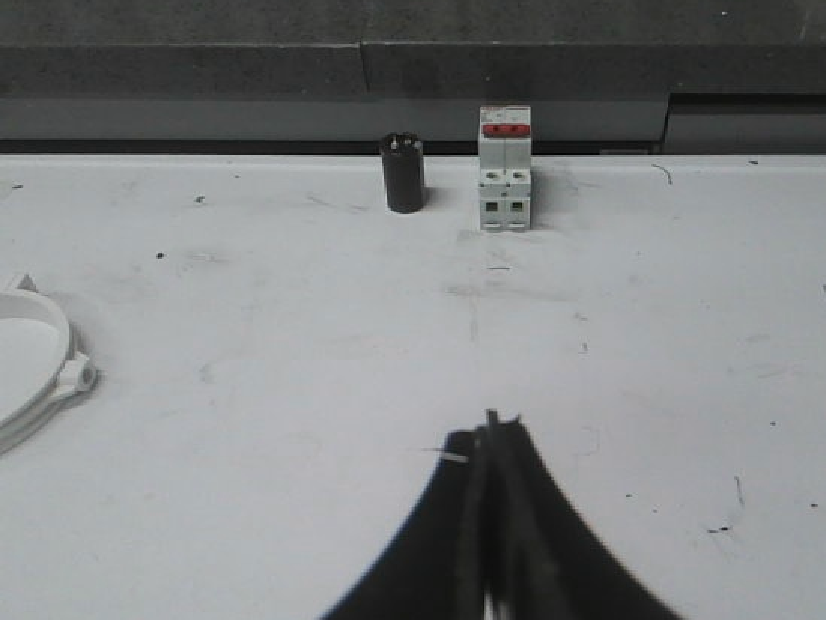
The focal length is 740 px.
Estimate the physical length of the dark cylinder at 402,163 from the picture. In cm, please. Approx. 5.6 centimeters.
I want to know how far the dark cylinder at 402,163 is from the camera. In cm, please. Approx. 50.8 centimeters.
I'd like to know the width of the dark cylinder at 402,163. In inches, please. Approx. 1.1 inches.
